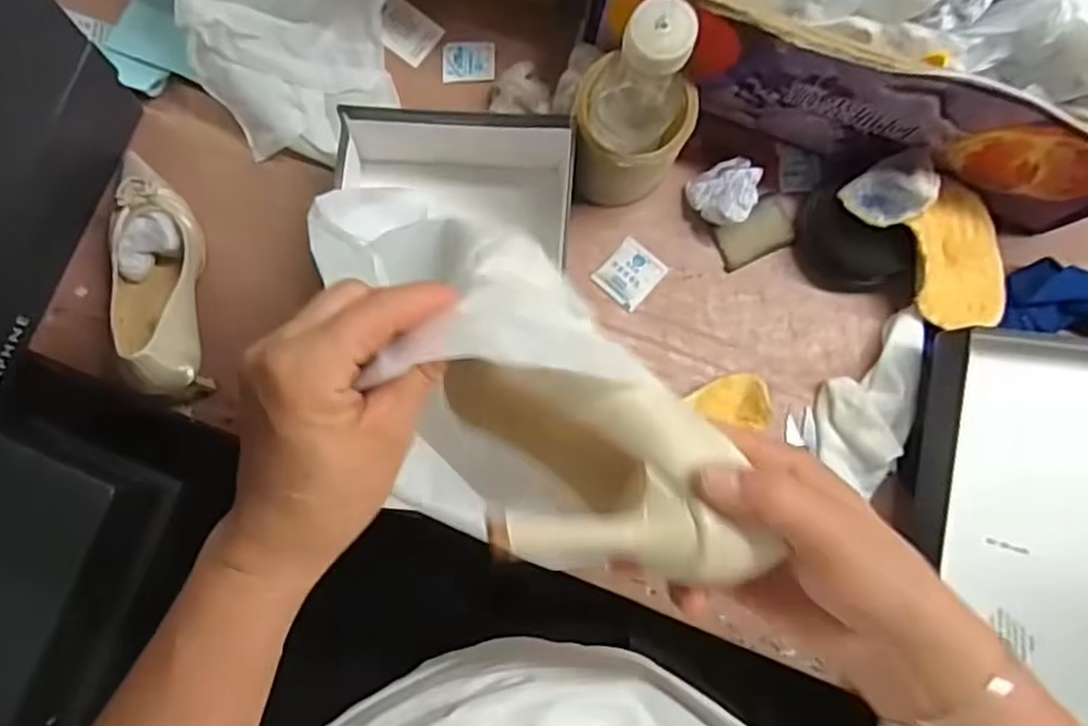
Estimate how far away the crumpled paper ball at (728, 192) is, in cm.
56.9
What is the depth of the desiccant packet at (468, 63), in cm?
61.4
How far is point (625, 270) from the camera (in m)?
0.581
